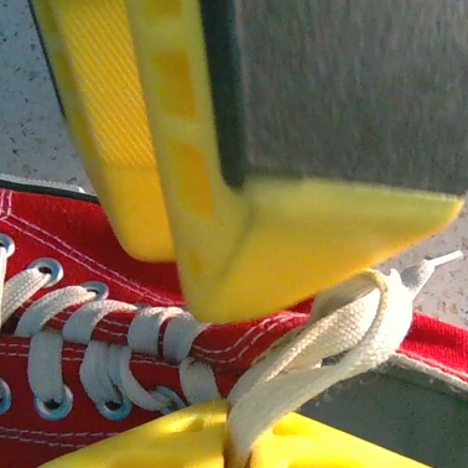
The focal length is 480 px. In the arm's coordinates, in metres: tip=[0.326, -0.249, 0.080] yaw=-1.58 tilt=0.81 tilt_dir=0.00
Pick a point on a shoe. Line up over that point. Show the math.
Shoe: at (10, 341)
Spot straight below the gripper: (240, 427)
Gap right in the image ~ -0.057 m
Gap up in the image ~ 0.020 m
Image right, in the arm's axes = (cos(yaw), sin(yaw)) = (cos(-1.58), sin(-1.58)) = (-0.009, -1.000)
Image up, in the arm's axes = (-sin(yaw), cos(yaw)) = (1.000, -0.009)
Move = gap right * image right + gap up * image up = -0.057 * (-0.009, -1.000) + 0.020 * (1.000, -0.009) = (0.021, 0.057) m
New position = tip + move = (0.326, -0.249) + (0.021, 0.057) = (0.347, -0.192) m
Distance to move = sqrt(0.021**2 + 0.057**2) = 0.061 m
Already lined up (within 0.02 m)? 0.061 >= 0.02, so no
